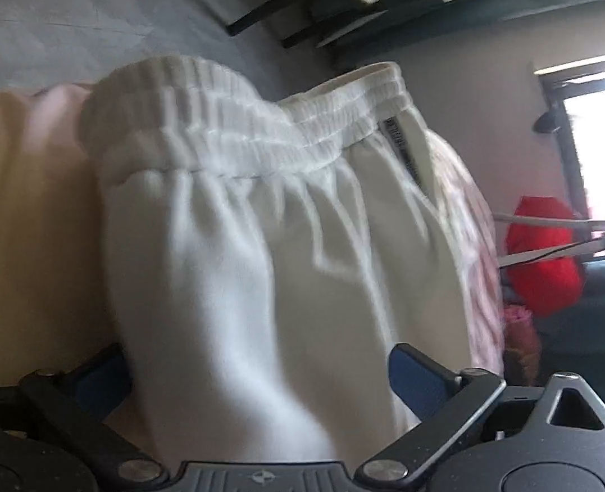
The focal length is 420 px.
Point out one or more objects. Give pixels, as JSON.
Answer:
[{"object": "elastic waistband", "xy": [237, 115]}]

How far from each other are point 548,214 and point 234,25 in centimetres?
123.0

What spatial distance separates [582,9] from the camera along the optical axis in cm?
126.4

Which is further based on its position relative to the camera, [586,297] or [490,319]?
[586,297]

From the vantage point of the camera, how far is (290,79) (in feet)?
4.979

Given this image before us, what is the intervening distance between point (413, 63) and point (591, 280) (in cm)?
120.0

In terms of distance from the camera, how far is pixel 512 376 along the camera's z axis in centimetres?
119.9

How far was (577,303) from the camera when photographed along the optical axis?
1426 millimetres

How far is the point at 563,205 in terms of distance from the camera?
124.7 centimetres

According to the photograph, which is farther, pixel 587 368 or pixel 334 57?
pixel 334 57

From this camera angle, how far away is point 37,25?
70.9 cm

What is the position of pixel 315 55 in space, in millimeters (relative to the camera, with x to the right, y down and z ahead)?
(70, -843, 1723)

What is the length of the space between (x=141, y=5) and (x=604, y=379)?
2.194 m

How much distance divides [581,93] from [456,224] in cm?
152.6

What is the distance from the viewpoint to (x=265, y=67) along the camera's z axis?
4.602 ft

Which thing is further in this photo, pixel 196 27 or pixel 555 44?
pixel 555 44

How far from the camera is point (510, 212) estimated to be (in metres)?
1.631

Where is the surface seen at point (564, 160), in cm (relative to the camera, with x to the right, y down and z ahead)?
(110.8, -35.3, 148.2)
